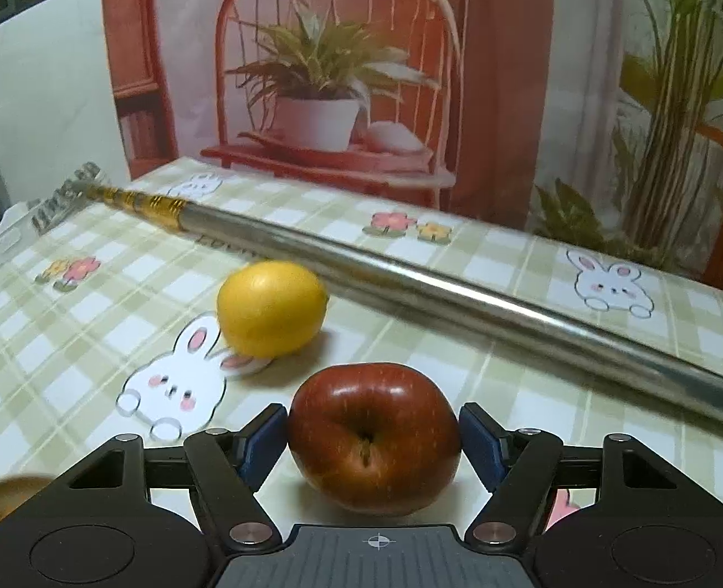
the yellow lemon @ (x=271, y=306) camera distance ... 212 millimeters
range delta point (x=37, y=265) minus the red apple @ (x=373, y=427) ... 222 millimeters
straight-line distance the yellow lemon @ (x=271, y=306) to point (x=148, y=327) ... 119 millimeters
